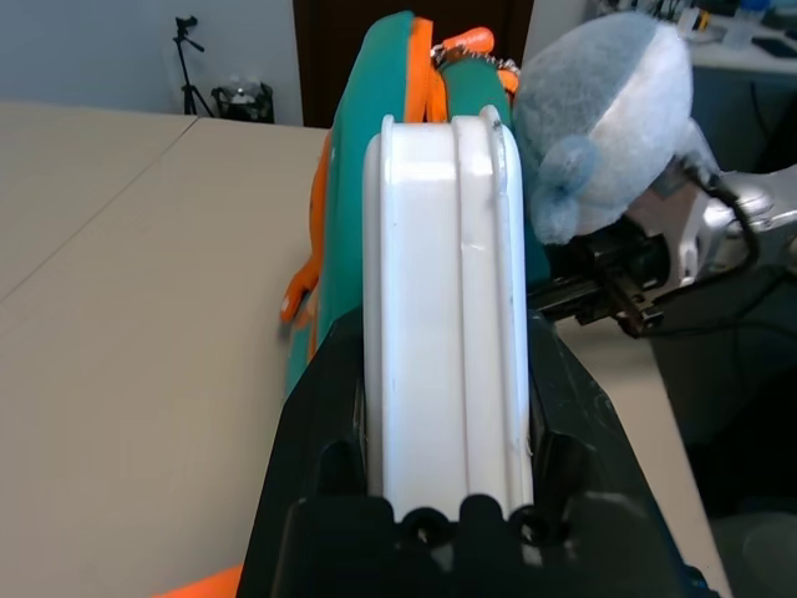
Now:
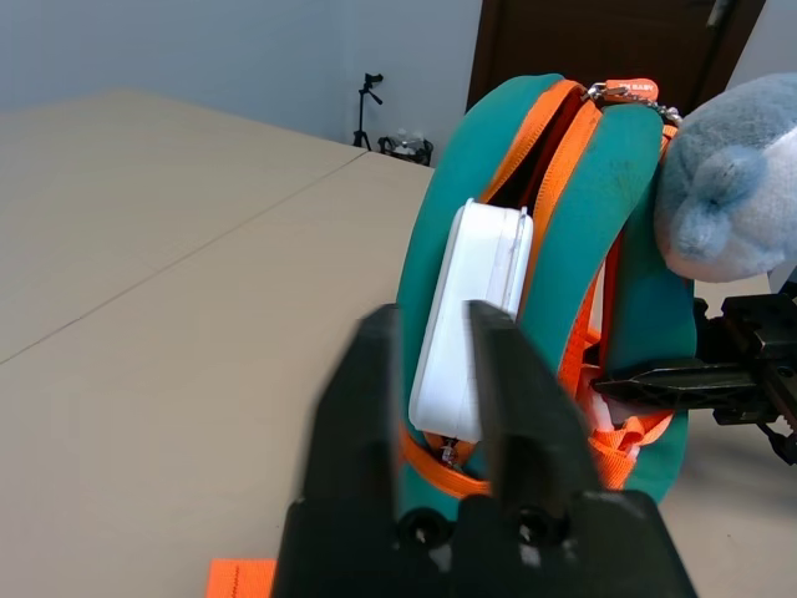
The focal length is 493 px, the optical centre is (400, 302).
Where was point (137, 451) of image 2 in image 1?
[35, 518]
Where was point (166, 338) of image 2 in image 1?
[29, 385]
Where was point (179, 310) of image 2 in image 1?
[36, 349]
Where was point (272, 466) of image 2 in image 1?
[192, 484]
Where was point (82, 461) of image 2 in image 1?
out of view
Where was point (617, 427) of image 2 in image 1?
hidden
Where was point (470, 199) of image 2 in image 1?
moved
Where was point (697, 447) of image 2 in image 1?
[572, 343]
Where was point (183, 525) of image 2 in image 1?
[114, 575]
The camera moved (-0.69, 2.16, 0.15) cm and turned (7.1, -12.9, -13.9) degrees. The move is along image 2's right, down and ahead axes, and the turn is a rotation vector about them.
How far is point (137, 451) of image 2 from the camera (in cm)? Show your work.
Match in image 1: (35, 518)
Lens distortion: small
With the camera's turn undone = (35, 518) rotated by (-7.1, 12.9, 13.9) degrees = (129, 483)
Disparity in y = 483 - 451 = 32 px
Pixels from centre = 483 - 302 = 181 px
Depth = (focal length * move down - pixels from centre * move ahead) / disparity = (493 * 2.16 - 181 * 0.15) / 32 = (1064.88 - 27.15) / 32 = 1037.73 / 32 = 32.4 cm
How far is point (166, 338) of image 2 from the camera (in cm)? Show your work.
Match in image 1: (29, 385)
Lens distortion: small
With the camera's turn undone = (29, 385) rotated by (-7.1, 12.9, 13.9) degrees = (160, 364)
Disparity in y = 364 - 338 = 26 px
Pixels from centre = 364 - 302 = 62 px
Depth = (focal length * move down - pixels from centre * move ahead) / disparity = (493 * 2.16 - 62 * 0.15) / 26 = (1064.88 - 9.3) / 26 = 1055.58 / 26 = 40.6 cm
